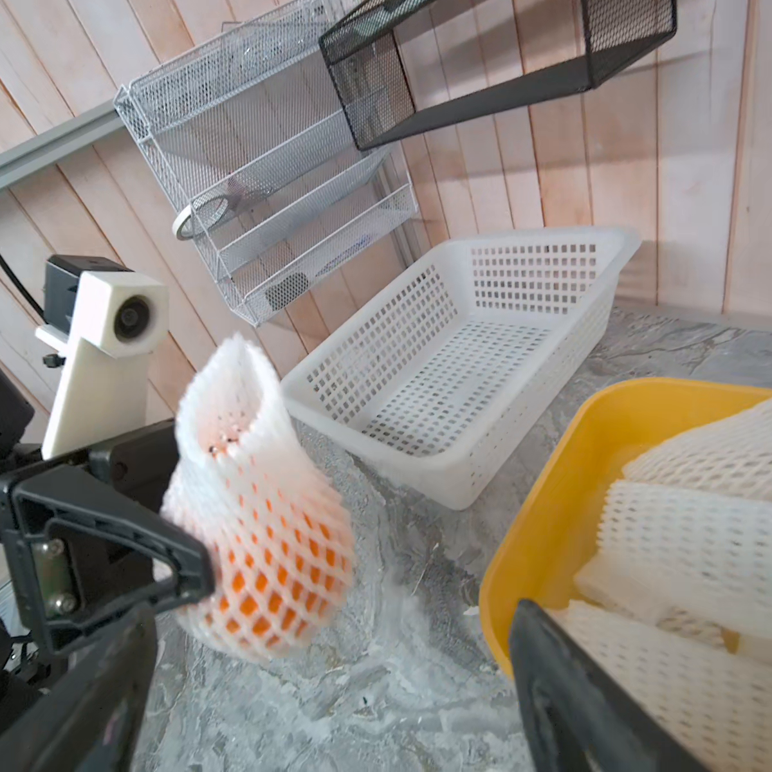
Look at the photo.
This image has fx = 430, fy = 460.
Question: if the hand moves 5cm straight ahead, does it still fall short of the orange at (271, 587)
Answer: Nope.

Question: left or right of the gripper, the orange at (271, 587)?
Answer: Left.

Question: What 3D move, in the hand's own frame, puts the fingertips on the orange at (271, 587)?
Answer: Left by 2.3cm, down by 3.6cm, forward by 3.9cm.

